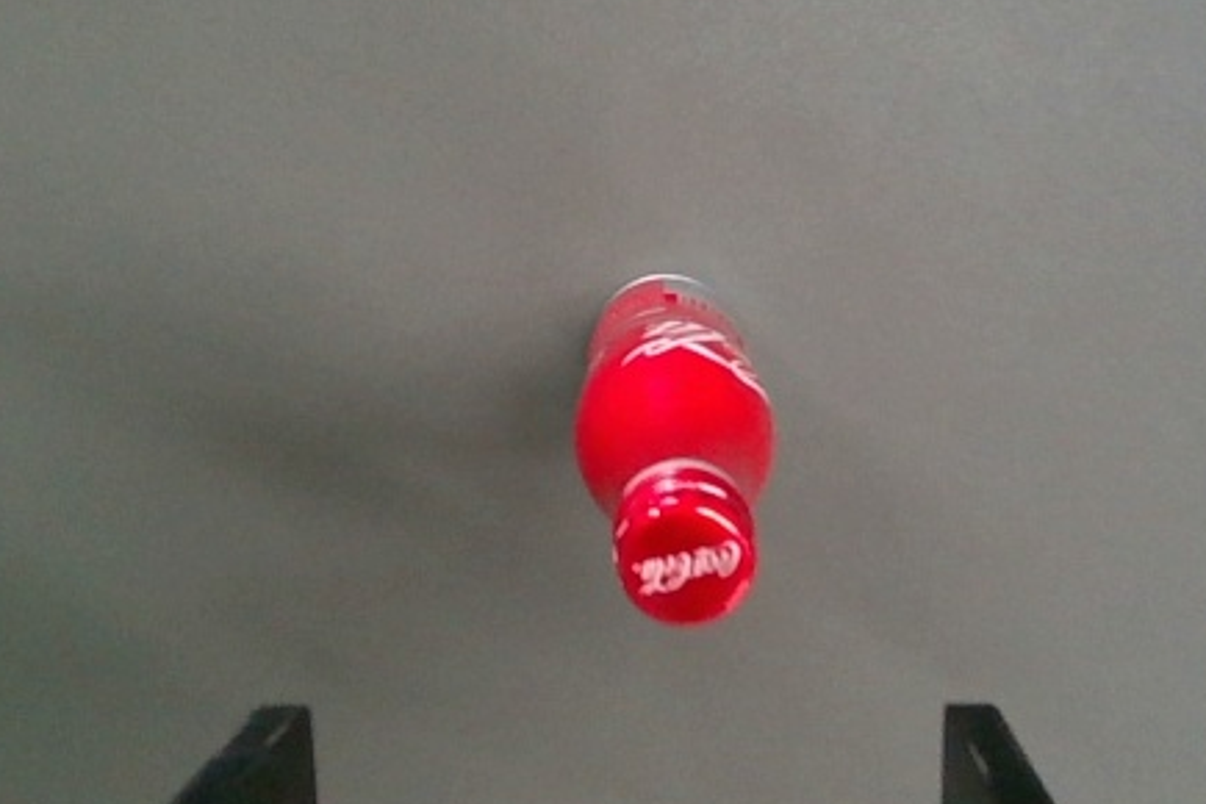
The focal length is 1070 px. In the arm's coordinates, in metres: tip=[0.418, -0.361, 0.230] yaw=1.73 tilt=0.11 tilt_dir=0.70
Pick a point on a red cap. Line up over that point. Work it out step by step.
Red cap: pixel (686, 550)
Going straight down, the gripper lands at: (618, 558)
Gap right in the image ≈ 0.013 m
Gap up in the image ≈ 0.002 m
Image right, in the arm's axes = (cos(yaw), sin(yaw)) = (cos(1.73), sin(1.73)) = (-0.159, 0.987)
Image up, in the arm's axes = (-sin(yaw), cos(yaw)) = (-0.987, -0.159)
Move = gap right * image right + gap up * image up = 0.013 * (-0.159, 0.987) + 0.002 * (-0.987, -0.159) = (-0.004, 0.013) m
Target = tip + move = (0.418, -0.361) + (-0.004, 0.013) = (0.414, -0.348) m
Distance to move = sqrt((-0.004)^2 + 0.013^2) = 0.014 m
Lined up before moving (within 0.02 m)? 0.014 < 0.02, so yes
